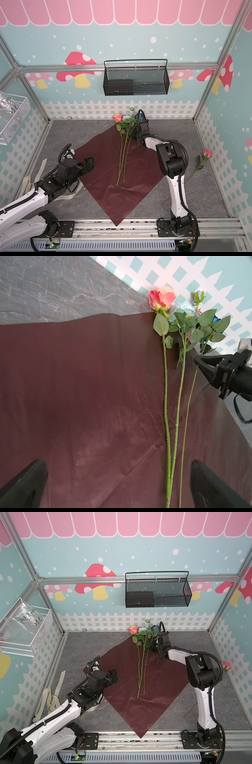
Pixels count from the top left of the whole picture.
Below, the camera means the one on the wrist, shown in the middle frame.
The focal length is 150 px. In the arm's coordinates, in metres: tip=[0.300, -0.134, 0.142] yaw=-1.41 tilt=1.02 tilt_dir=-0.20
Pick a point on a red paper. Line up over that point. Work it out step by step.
Red paper: at (62, 394)
Spot straight below the gripper: (65, 466)
Gap right in the picture ≈ -0.018 m
Gap up in the picture ≈ 0.094 m
Picture right, in the arm's axes = (cos(yaw), sin(yaw)) = (cos(-1.41), sin(-1.41)) = (0.160, -0.987)
Picture up, in the arm's axes = (-sin(yaw), cos(yaw)) = (0.987, 0.160)
Move = gap right × picture right + gap up × picture up = -0.018 × (0.160, -0.987) + 0.094 × (0.987, 0.160) = (0.090, 0.033) m
Goal = tip + move = (0.300, -0.134) + (0.090, 0.033) = (0.390, -0.101) m
Length of the move = √(0.090² + 0.033²) = 0.096 m
Already lined up (within 0.02 m)? 0.096 ≥ 0.02, so no
